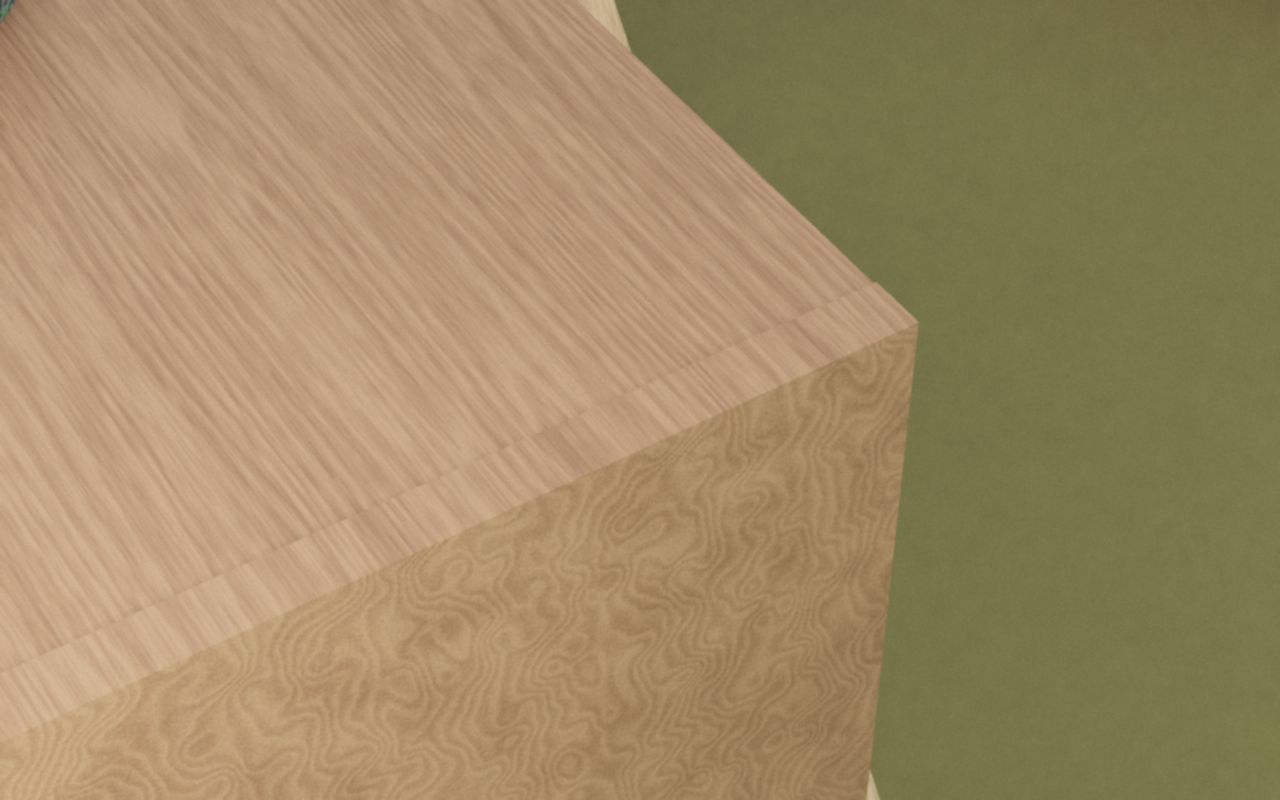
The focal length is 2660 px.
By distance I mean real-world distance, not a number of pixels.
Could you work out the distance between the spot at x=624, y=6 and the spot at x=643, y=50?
They're about 8.6 cm apart.

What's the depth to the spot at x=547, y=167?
69.4 cm, roughly.

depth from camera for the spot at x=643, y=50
That's 299.3 cm.

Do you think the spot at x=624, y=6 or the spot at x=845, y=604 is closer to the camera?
That would be the spot at x=845, y=604.

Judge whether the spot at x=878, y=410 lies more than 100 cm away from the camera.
no

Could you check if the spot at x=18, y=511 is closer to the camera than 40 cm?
no

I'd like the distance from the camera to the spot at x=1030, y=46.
300.3 cm or so.

